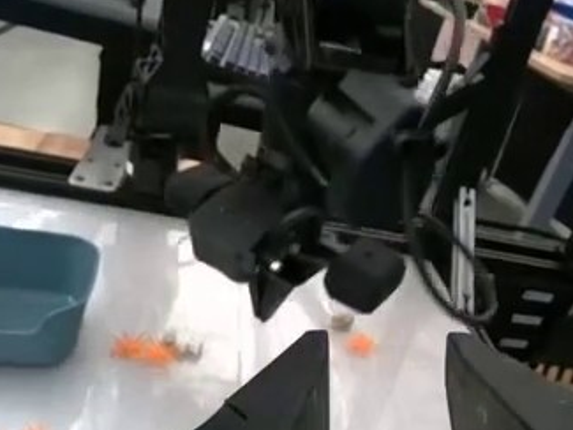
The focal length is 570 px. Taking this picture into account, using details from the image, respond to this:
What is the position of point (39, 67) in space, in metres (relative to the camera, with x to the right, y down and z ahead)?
(-1.446, -0.861, 3.575)

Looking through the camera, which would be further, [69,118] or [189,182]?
[69,118]

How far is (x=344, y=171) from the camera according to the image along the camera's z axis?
0.305 m

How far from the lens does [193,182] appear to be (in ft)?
1.446

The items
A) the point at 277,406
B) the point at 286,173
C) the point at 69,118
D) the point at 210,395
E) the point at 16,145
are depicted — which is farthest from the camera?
the point at 69,118

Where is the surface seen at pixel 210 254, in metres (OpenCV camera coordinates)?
(-0.047, 0.026, 0.366)

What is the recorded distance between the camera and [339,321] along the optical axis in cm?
54.9

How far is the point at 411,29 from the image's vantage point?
0.356 meters

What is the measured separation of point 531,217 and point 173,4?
7.235 feet

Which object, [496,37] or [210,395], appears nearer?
[210,395]

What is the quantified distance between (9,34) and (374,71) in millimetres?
4209

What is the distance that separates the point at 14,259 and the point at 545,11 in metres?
0.564

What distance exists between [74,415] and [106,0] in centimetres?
74.4

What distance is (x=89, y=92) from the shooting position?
3395 mm

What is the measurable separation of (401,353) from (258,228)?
9.96 inches

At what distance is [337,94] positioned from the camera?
32.7 centimetres

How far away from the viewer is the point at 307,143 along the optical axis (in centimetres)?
34.6

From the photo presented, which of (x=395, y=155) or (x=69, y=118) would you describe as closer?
(x=395, y=155)

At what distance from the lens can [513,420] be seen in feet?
0.230

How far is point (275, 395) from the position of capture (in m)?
0.076

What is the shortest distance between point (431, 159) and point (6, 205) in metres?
0.470

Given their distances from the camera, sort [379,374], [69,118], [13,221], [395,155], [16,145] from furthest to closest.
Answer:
[69,118] > [16,145] > [13,221] > [379,374] > [395,155]

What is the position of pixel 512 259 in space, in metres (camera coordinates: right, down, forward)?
(0.303, 0.060, 0.740)
